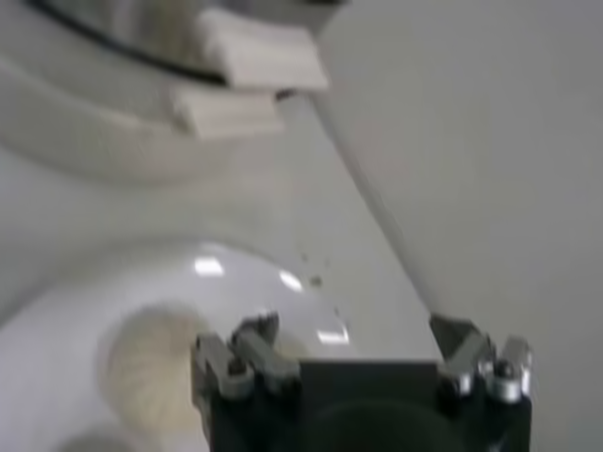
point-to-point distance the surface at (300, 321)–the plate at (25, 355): 8.2 in
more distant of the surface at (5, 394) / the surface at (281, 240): The surface at (281, 240)
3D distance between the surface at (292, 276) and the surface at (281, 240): 1.9 in
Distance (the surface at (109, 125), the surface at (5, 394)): 8.9 in
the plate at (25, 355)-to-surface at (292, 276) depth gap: 5.2 in
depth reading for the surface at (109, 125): 14.7 in
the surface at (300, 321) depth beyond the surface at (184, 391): 2.9 in
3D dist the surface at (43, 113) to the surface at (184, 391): 9.9 in
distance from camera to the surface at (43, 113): 13.7 in
